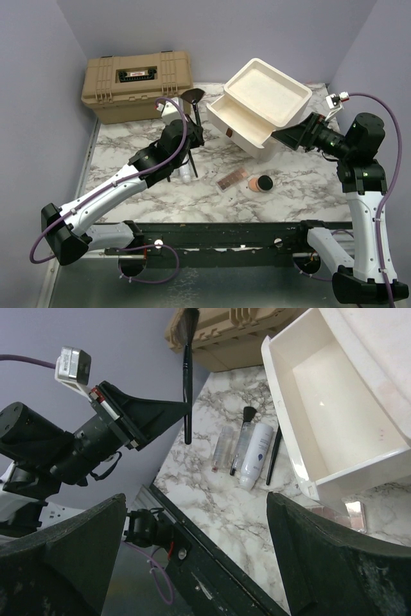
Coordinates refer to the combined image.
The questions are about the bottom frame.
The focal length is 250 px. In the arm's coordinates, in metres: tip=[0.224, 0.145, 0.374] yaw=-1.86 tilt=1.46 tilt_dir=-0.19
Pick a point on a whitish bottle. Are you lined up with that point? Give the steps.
Whitish bottle: at (256, 455)
Spot straight below the gripper: (372, 567)
Gap right in the image ≈ -0.146 m
Gap up in the image ≈ 0.250 m
Image right, in the arm's axes = (cos(yaw), sin(yaw)) = (cos(-1.86), sin(-1.86)) = (-0.285, -0.958)
Image up, in the arm's axes = (-sin(yaw), cos(yaw)) = (0.958, -0.285)
Move = gap right × image right + gap up × image up = -0.146 × (-0.285, -0.958) + 0.250 × (0.958, -0.285) = (0.281, 0.069) m
Goal = tip + move = (0.224, 0.145) + (0.281, 0.069) = (0.505, 0.214) m
Length of the move = √(0.281² + 0.069²) = 0.289 m
Lined up (within 0.02 m)? 0.289 ≥ 0.02, so no
